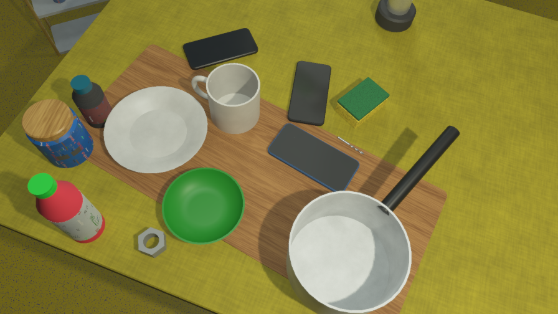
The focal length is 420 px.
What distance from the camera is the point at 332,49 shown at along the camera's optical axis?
0.876m

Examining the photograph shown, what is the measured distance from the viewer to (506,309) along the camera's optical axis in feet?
2.134

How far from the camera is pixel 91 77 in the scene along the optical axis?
0.813 meters

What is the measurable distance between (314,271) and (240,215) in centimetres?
14.4

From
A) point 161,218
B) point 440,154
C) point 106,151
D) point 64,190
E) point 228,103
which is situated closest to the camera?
point 64,190

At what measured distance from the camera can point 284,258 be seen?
668 mm

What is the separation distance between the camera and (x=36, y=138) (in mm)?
634

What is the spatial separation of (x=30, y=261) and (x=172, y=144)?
3.553 ft

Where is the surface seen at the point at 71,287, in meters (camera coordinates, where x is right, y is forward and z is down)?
(-0.713, 1.455, 0.448)

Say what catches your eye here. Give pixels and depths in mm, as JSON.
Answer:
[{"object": "bottle", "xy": [66, 208], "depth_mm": 562}, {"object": "pot", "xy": [355, 245], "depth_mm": 680}, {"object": "phone", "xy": [314, 157], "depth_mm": 745}]

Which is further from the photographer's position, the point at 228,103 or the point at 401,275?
the point at 228,103

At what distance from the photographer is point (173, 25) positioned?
88.5 cm

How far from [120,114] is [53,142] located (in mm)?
137

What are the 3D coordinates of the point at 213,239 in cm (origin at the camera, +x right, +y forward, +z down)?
(-10.1, 65.6, 12.8)

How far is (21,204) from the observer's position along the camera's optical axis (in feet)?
2.262

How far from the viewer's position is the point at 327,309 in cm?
57.0

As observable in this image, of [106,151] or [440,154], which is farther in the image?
[106,151]

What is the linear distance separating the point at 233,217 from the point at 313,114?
9.69 inches
